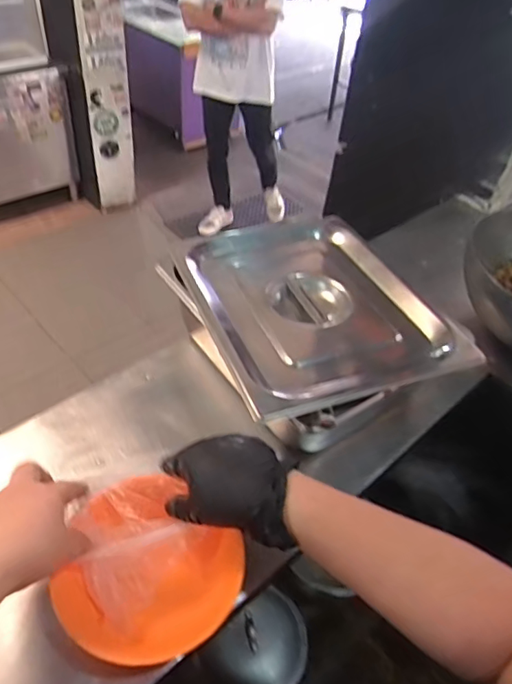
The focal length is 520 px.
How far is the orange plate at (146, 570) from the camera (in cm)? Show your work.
Edges: (49, 579), (244, 579)
True size: about 16.9 cm
Size in pixels = 244 - 49 = 195 px
Depth = focal length * true size / size in pixels = 520 * 16.9 / 195 = 45.1 cm
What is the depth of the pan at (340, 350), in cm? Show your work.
Edges: (254, 421), (451, 318)
True size: about 27.3 cm
Size in pixels = sqrt((451 - 254)^2 + (421 - 318)^2) = 222 px
Depth = focal length * true size / size in pixels = 520 * 27.3 / 222 = 63.9 cm
